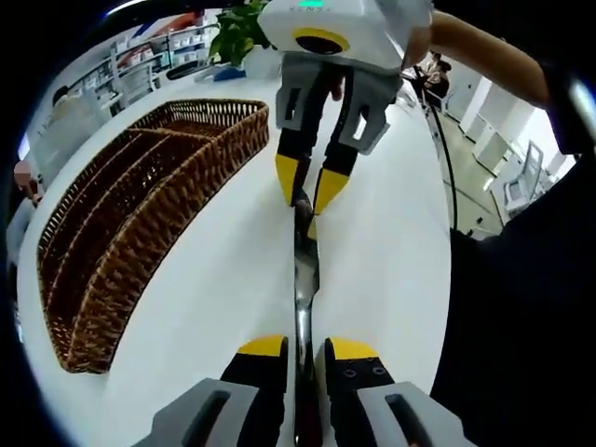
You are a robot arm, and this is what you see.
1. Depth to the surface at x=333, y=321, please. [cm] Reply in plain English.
Along the camera's viewing axis, the surface at x=333, y=321 is 13.1 centimeters out.
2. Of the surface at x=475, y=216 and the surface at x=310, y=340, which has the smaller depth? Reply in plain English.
When the surface at x=475, y=216 and the surface at x=310, y=340 are compared by distance to the camera, the closer is the surface at x=310, y=340.
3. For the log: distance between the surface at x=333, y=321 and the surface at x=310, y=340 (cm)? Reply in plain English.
A string stretched from the surface at x=333, y=321 to the surface at x=310, y=340 would measure 2.4 centimeters.
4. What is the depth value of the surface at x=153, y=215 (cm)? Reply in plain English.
The z-distance from the camera to the surface at x=153, y=215 is 11.2 centimeters.
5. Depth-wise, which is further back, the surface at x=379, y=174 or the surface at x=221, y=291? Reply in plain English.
Of the two, the surface at x=379, y=174 and the surface at x=221, y=291, the farther is the surface at x=379, y=174.
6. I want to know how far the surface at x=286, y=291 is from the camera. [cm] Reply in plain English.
The camera sees the surface at x=286, y=291 at a depth of 14.0 centimeters.
